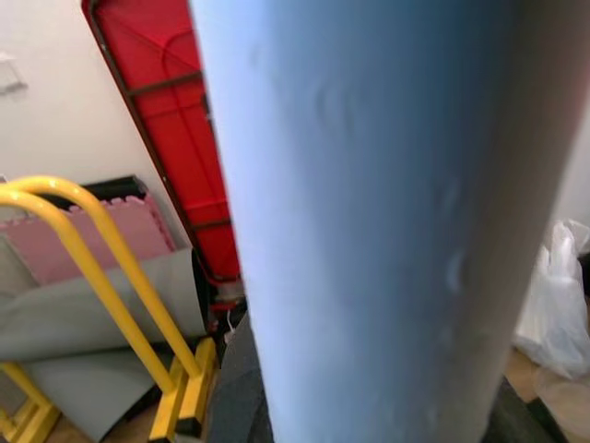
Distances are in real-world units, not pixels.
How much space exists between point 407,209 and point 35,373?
117.3 centimetres

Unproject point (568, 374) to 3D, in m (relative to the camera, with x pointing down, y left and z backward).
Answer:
(0.343, -0.589, -0.805)

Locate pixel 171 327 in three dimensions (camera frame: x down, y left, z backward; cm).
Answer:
(27.8, 30.9, -92.7)

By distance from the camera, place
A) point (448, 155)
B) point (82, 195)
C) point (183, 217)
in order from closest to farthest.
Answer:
point (448, 155) → point (82, 195) → point (183, 217)

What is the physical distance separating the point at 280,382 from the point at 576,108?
5.8 centimetres

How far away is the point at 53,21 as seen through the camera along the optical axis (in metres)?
0.873

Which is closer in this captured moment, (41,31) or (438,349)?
(438,349)

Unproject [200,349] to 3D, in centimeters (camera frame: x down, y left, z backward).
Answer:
(36.9, 26.4, -102.9)

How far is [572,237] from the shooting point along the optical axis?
2.714ft

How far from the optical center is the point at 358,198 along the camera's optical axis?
4.3cm

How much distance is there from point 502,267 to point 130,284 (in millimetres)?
967

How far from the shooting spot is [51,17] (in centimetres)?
86.9

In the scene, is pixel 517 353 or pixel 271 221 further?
pixel 517 353

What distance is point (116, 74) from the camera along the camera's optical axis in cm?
85.0

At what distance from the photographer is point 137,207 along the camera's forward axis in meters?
0.990

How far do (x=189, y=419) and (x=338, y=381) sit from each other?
3.320 ft

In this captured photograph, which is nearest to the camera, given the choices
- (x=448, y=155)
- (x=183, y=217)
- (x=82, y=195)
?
(x=448, y=155)

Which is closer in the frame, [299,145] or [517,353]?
[299,145]

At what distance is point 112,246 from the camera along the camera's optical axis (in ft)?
2.696

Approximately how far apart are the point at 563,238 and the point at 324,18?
0.993 meters

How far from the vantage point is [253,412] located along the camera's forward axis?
0.208 ft

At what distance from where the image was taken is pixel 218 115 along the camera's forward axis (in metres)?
0.051

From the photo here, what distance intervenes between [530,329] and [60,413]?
123.5 centimetres
